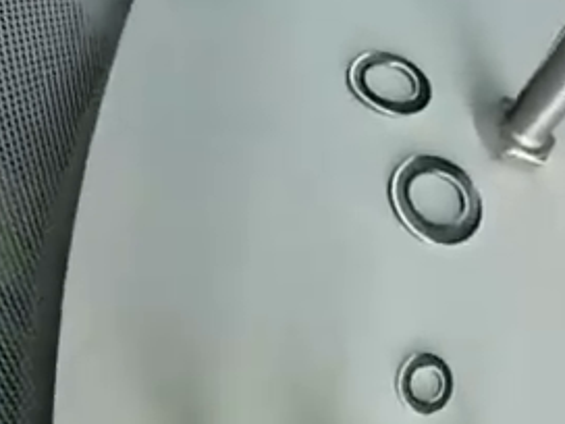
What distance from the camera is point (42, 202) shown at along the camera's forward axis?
179 mm

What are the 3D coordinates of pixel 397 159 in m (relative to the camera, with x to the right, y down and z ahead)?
(0.044, -0.021, 0.164)

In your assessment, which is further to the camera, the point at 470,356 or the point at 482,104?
the point at 482,104

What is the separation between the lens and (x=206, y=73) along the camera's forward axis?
0.180 metres

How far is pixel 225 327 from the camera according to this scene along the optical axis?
0.135 meters

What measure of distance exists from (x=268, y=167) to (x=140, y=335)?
7.4 centimetres

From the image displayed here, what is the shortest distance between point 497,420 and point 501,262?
0.056 metres

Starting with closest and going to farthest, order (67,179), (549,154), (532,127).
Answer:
(532,127) < (549,154) < (67,179)

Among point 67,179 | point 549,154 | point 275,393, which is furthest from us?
point 67,179

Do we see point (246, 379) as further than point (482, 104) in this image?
No

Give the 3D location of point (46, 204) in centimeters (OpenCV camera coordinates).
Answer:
(-10.6, -0.7, 18.1)

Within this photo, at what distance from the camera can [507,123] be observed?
0.523 ft

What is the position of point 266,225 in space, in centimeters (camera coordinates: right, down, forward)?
(-0.5, 0.5, 15.0)

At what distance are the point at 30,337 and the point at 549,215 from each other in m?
0.223

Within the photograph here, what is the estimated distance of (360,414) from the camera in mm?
124

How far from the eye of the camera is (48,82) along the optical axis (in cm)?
18.8

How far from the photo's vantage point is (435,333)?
0.136 metres

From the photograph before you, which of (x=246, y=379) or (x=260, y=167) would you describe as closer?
(x=246, y=379)

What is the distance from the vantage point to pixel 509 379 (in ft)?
0.426

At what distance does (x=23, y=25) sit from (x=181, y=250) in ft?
0.462

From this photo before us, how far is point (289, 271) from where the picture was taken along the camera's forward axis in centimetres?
14.3

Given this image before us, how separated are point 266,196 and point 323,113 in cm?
4.4

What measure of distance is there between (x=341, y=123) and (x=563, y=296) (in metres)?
0.109
